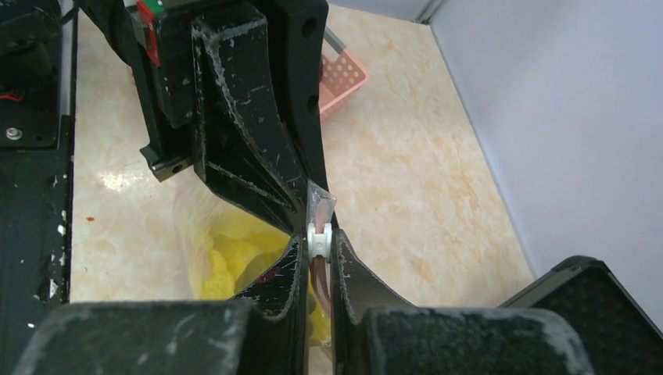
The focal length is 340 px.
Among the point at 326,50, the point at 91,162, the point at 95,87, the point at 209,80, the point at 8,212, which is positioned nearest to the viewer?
the point at 209,80

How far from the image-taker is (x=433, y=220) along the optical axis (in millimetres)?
582

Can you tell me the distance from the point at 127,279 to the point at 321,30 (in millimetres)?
364

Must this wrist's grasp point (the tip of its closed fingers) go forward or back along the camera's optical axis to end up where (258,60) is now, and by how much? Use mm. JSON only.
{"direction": "back", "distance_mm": 33}

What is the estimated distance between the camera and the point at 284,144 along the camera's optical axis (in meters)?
0.142

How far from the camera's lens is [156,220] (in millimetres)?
405

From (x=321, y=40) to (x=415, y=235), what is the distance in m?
0.464

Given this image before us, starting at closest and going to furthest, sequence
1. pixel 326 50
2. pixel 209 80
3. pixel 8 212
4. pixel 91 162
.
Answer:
pixel 209 80, pixel 8 212, pixel 91 162, pixel 326 50

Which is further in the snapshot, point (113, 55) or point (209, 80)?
point (113, 55)

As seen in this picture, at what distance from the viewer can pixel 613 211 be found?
21.30 inches

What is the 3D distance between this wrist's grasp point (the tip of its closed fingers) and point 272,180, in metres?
0.036

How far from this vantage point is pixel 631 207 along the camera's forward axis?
52.1 cm

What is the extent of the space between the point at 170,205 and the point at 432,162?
45.6cm

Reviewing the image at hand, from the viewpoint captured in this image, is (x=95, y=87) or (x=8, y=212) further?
(x=95, y=87)

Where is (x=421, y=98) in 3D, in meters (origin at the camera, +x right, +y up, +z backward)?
(0.185, 0.191, -0.701)

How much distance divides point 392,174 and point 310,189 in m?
0.449

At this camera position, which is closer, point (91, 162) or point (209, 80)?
point (209, 80)

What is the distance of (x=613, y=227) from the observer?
0.542 metres

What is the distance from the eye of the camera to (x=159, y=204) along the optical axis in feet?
1.356

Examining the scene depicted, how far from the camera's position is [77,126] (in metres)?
0.410

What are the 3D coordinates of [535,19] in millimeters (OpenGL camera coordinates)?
(386, 323, -631)

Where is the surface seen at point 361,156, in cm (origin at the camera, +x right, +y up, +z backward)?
(5.0, 5.6, -57.3)

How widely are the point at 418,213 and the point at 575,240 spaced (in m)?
0.289

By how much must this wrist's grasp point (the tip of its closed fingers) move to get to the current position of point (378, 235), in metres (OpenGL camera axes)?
(0.077, -0.050, -0.376)

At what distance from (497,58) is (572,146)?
0.800ft

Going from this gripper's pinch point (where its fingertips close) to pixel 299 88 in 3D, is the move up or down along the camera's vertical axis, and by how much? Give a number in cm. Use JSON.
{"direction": "up", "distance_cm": 6.1}

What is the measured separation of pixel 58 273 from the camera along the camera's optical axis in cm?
34.5
